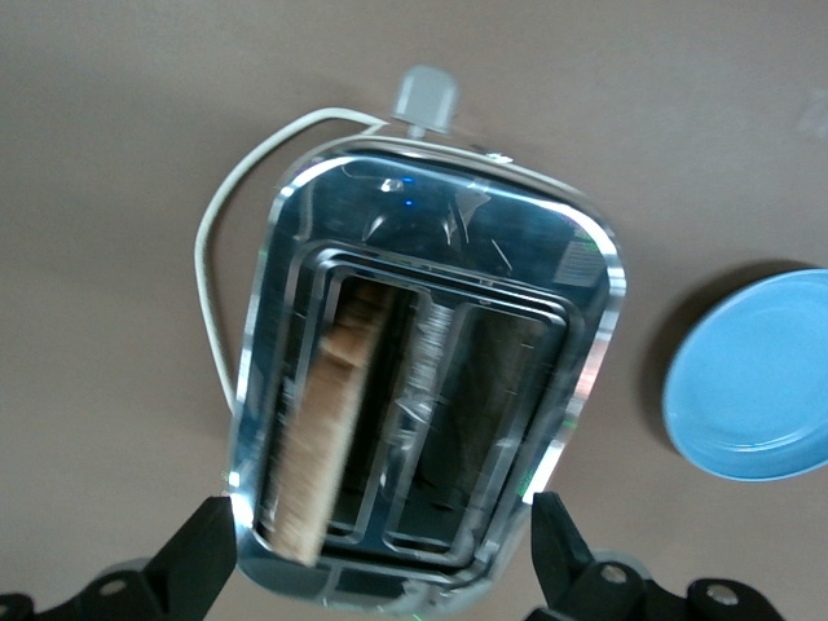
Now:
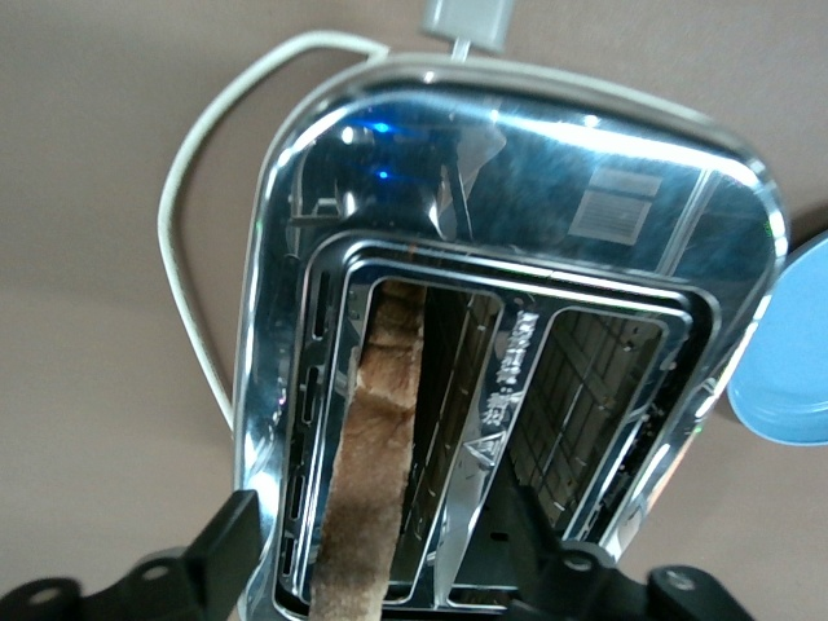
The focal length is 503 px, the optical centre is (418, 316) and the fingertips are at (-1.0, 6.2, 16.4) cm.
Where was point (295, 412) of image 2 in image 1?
[279, 363]
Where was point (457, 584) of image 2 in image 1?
[399, 533]
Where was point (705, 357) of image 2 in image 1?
[569, 348]
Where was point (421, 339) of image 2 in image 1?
[375, 327]
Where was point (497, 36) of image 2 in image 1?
[443, 124]
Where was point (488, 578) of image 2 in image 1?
[425, 532]
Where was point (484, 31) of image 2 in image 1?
[431, 121]
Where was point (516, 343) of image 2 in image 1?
[437, 328]
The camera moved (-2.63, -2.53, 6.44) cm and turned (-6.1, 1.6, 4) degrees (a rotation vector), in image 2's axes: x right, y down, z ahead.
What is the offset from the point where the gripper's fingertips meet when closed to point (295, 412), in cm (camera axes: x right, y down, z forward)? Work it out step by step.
Match in image 1: (279, 363)
Lens distortion: small
With the camera's turn undone = (279, 363) rotated by (6.1, -1.6, -4) degrees = (266, 320)
Shift in y = 320 - 412 = -92 px
Pixels from centre = 320 - 316 = 4 px
Depth = (focal length * move down - pixels from centre * move ahead) / shift = (503 * (-2.53) - 4 * 6.44) / (-92) = (-1272.59 - 25.76) / (-92) = -1298.35 / (-92) = 14.1 cm
Right of the camera = (x - centre x) * depth / focal length = (295 - 418) * 14.1 / 503 = -3.4 cm
Down from the camera = (y - centre y) * depth / focal length = (412 - 316) * 14.1 / 503 = 2.7 cm
From the fingertips = (right, down, depth) - fingertips = (-3.4, 2.7, 14.1) - (-1.0, 6.2, 16.4) = (-2.4, -3.5, -2.3) cm
Between the fingers? no
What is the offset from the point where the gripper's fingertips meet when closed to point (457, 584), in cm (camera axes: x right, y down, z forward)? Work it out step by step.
Match in image 1: (399, 533)
Lens distortion: small
With the camera's turn undone = (399, 533) rotated by (6.1, -1.6, -4) degrees = (399, 474)
Shift in y = 474 - 584 = -110 px
Pixels from centre = 474 - 316 = 158 px
Depth = (focal length * move down - pixels from centre * move ahead) / shift = (503 * (-2.53) - 158 * 6.44) / (-110) = (-1272.59 - 1017.52) / (-110) = -2290.11 / (-110) = 20.8 cm
Right of the camera = (x - centre x) * depth / focal length = (457 - 418) * 20.8 / 503 = 1.6 cm
Down from the camera = (y - centre y) * depth / focal length = (584 - 316) * 20.8 / 503 = 11.1 cm
From the fingertips = (right, down, depth) - fingertips = (1.6, 11.1, 20.8) - (-1.0, 6.2, 16.4) = (2.6, 4.9, 4.4) cm
Between the fingers? no
